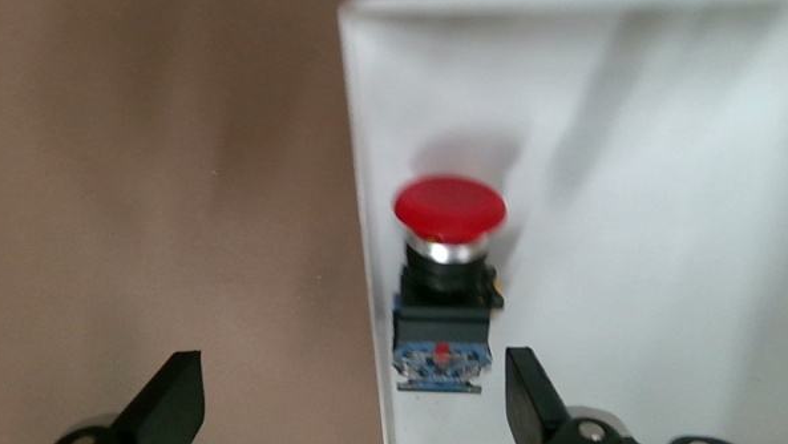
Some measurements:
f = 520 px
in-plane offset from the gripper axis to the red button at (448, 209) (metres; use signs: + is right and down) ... +0.03, -0.04
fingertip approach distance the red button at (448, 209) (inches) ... 1
